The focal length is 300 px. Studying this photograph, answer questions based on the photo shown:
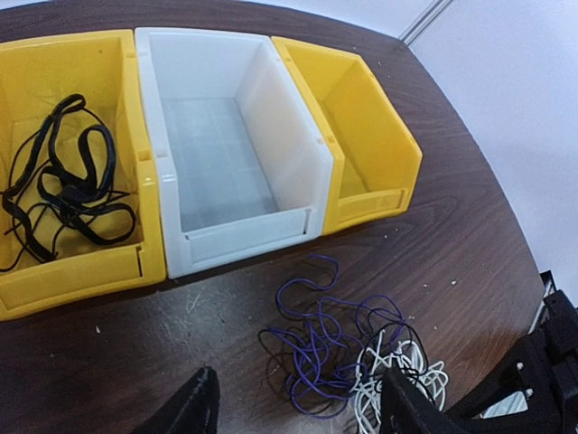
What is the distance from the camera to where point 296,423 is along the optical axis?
0.199 metres

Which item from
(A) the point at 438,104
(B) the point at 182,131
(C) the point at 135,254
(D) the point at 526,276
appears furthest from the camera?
(A) the point at 438,104

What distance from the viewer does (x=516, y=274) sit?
0.459 metres

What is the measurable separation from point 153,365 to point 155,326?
27mm

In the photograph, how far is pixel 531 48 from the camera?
0.458 meters

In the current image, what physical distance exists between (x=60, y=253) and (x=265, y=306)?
158 millimetres

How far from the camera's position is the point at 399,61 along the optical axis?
566 mm

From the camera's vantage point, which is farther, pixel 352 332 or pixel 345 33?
pixel 345 33

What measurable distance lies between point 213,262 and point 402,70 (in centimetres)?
56.9

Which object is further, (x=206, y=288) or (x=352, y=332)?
(x=352, y=332)

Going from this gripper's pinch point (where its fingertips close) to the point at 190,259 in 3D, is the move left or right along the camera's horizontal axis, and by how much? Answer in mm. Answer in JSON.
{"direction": "left", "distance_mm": 66}

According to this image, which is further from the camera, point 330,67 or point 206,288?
point 330,67

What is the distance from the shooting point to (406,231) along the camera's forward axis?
34.2cm

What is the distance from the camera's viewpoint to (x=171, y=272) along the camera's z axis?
0.174m

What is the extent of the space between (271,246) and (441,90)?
64.2 centimetres

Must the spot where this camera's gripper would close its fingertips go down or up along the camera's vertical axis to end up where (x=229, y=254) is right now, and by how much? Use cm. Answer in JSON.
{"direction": "up", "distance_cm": 3.4}

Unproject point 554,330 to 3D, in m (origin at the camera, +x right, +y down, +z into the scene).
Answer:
(0.151, 0.061, 0.128)

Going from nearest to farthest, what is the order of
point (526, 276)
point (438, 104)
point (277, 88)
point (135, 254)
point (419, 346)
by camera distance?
point (135, 254), point (277, 88), point (419, 346), point (526, 276), point (438, 104)

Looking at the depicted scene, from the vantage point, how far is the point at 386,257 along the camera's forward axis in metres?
0.310

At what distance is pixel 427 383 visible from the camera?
0.875 ft

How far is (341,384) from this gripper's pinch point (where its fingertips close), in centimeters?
16.1

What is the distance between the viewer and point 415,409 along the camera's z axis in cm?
6.4

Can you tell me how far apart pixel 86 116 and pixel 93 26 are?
15.4 centimetres

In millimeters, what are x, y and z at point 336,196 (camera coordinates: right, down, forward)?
(30, -22, 228)

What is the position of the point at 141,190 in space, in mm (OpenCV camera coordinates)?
(-80, -18, 141)

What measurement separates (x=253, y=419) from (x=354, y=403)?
9.0 cm

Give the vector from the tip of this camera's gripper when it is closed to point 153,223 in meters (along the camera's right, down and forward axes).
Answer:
(-0.079, -0.054, 0.060)
